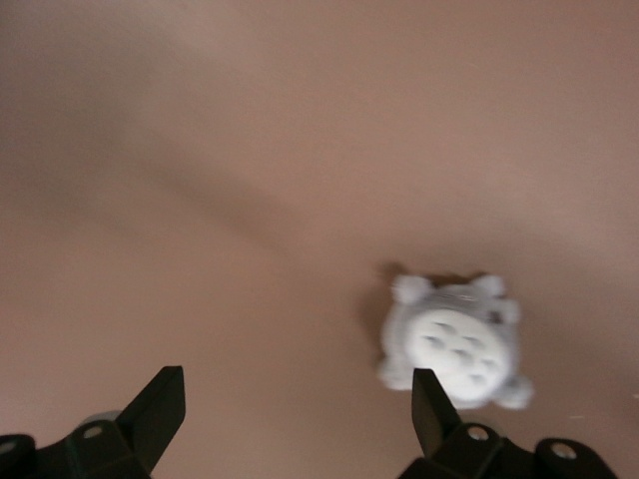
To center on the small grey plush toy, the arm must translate right.
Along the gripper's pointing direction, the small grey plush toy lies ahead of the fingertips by 3.9 inches.
